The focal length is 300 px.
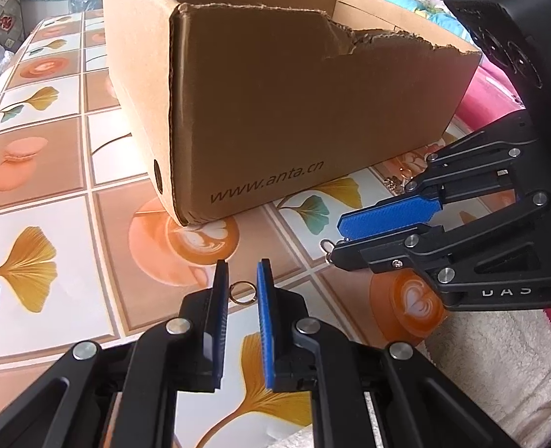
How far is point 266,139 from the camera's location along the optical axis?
139mm

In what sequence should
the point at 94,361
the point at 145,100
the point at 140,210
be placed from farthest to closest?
the point at 140,210 > the point at 145,100 > the point at 94,361

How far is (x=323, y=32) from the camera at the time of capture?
0.103 m

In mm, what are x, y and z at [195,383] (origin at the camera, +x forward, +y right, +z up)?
(71, -20, -43)

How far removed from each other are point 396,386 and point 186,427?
8.6 cm

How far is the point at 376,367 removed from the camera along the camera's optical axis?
0.074 metres

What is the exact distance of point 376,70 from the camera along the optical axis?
0.141 metres

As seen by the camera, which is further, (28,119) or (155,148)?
(28,119)

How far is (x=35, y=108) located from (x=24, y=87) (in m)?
0.062

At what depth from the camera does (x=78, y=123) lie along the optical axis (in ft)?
0.644

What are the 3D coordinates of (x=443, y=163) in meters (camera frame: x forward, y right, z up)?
(0.154, 0.099, 0.032)

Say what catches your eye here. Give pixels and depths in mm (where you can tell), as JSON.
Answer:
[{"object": "torn cardboard box", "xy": [291, 89], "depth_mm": 121}, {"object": "small gold ring", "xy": [242, 292]}, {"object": "white fluffy fabric", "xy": [502, 378]}, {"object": "table", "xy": [14, 172], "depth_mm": 150}]

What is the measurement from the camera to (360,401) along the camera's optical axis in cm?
5.7

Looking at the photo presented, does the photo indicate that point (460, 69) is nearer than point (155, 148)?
No

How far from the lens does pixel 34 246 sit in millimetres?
126

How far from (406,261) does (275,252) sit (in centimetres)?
7.0

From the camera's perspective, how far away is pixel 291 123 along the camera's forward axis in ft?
0.455

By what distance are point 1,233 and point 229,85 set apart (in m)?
0.156
